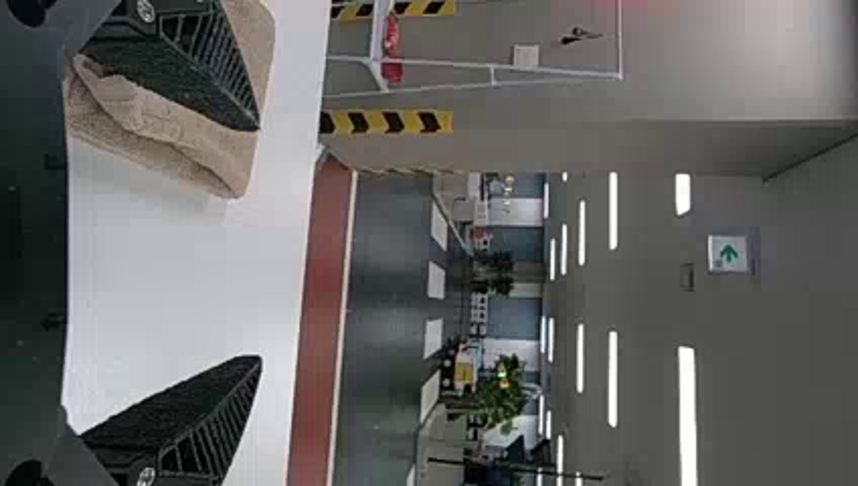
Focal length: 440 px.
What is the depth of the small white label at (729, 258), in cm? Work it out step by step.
True size ≈ 23.7 cm
Opposite edges: (729, 235), (729, 272)
Apparent size = 272 - 235 = 37 px
Depth = focal length × true size / apparent size = 440 × 23.7 / 37 = 281.8 cm
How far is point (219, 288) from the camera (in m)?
0.424
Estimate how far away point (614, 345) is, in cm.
603.8
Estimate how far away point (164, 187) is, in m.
0.348
